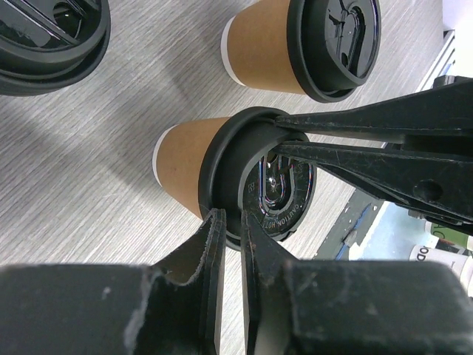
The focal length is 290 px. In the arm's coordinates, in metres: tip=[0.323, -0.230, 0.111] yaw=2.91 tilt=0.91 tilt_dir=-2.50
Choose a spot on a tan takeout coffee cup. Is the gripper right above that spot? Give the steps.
Tan takeout coffee cup: at (184, 171)
Where the gripper would land: (178, 192)
Error right in the picture ≈ -0.006 m (measured in the arm's xy plane; from this camera angle, the point appears right of the landing spot)
Error up in the picture ≈ 0.018 m
Picture right, in the arm's axes = (cos(yaw), sin(yaw)) = (cos(2.91), sin(2.91)) = (-0.973, 0.230)
Picture up, in the arm's axes = (-sin(yaw), cos(yaw)) = (-0.230, -0.973)
Move = error right × picture right + error up × picture up = -0.006 × (-0.973, 0.230) + 0.018 × (-0.230, -0.973) = (0.002, -0.019) m
Target = tip + move = (0.323, -0.230) + (0.002, -0.019) = (0.325, -0.249) m
Distance to move = √(0.002² + (-0.019)²) = 0.019 m
Lined up (within 0.02 m)? 0.019 < 0.02, so yes
